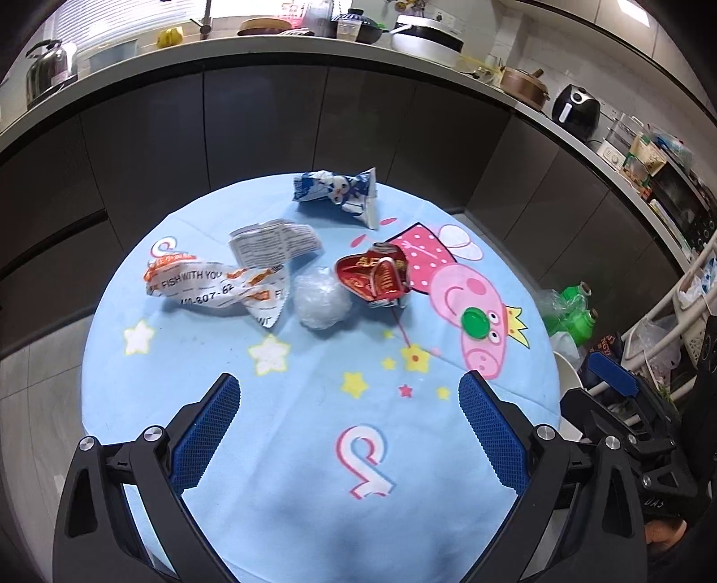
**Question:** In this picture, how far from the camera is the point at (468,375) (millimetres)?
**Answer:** 104 millimetres

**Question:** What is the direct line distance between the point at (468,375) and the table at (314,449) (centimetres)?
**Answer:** 14.2 centimetres

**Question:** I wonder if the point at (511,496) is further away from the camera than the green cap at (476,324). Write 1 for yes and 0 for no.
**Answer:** 0

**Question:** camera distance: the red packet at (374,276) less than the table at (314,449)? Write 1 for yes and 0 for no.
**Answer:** 0

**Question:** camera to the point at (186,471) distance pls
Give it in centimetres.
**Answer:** 6.1 centimetres

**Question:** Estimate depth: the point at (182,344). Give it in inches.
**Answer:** 8.5 inches

